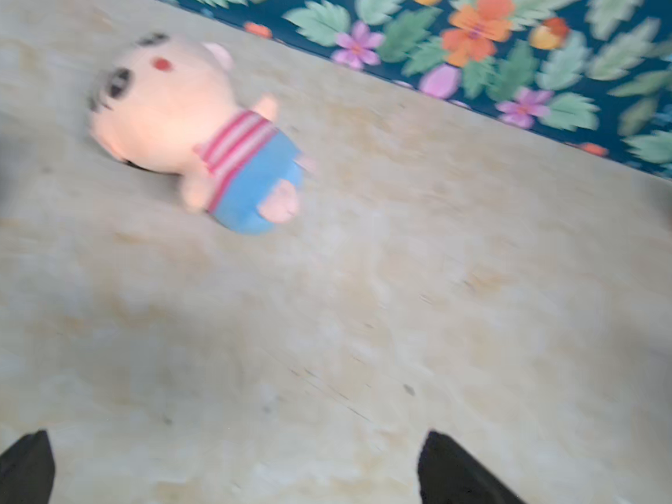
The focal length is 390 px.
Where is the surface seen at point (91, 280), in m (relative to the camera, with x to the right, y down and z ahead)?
(-0.171, 0.020, 0.242)

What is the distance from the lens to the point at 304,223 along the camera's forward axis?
1.141 ft

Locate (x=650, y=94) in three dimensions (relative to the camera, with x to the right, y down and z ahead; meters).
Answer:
(0.374, -0.185, 0.584)

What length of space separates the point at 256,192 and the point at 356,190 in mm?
151

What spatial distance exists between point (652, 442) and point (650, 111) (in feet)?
1.321

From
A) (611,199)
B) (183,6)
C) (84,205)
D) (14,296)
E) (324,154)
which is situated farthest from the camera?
(611,199)

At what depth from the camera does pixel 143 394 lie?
0.227 m

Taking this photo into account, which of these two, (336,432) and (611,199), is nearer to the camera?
(336,432)

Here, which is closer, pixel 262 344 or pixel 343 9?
pixel 262 344

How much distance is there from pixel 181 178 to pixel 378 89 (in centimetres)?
30.4

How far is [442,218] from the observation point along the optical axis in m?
0.429

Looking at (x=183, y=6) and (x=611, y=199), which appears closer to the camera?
(x=183, y=6)

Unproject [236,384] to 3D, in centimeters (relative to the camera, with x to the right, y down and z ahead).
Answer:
(-6.8, 8.4, 25.7)

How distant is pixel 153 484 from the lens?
209mm

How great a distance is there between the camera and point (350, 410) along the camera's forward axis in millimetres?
286

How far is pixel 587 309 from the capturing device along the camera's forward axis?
1.467 feet

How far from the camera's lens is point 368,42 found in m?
0.496

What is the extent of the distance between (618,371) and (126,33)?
571mm

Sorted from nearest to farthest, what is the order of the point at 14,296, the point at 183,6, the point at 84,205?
the point at 14,296 < the point at 84,205 < the point at 183,6

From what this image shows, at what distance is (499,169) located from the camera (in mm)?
522

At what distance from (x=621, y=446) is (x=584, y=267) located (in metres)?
0.168

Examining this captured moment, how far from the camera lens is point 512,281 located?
0.423 metres

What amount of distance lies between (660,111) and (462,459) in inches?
26.22
